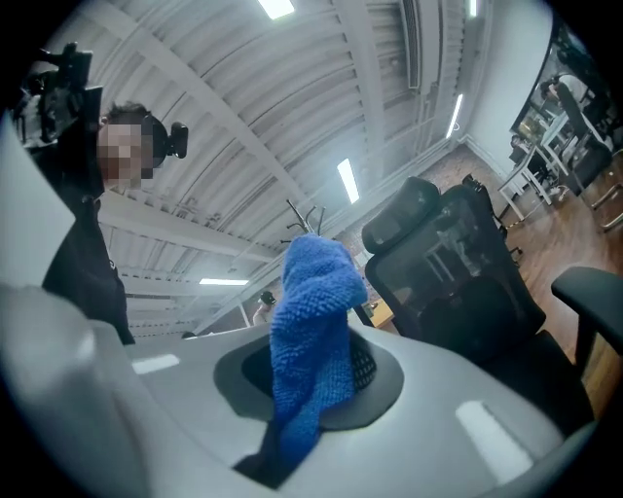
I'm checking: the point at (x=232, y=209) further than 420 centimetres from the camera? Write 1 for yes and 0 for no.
0
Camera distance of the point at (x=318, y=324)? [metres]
0.069 metres
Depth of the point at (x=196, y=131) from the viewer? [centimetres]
105.1 centimetres
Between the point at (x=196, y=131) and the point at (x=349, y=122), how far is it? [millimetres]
2015 millimetres
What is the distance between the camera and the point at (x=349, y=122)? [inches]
69.8 inches
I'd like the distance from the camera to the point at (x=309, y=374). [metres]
0.063 metres
